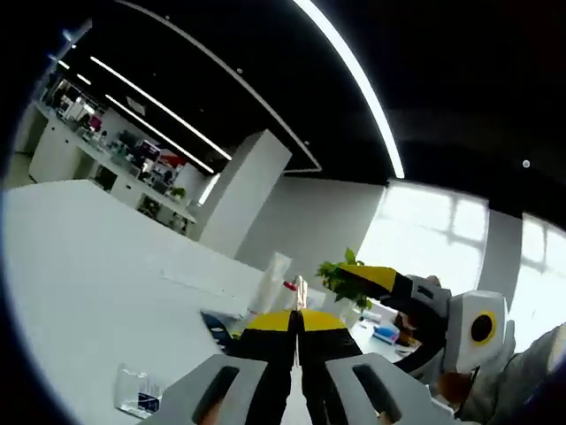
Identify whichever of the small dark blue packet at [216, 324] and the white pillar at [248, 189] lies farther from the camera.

the white pillar

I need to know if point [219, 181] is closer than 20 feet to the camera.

yep

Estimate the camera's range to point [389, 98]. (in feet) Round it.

5 feet

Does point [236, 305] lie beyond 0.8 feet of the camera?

yep

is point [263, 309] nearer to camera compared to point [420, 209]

yep

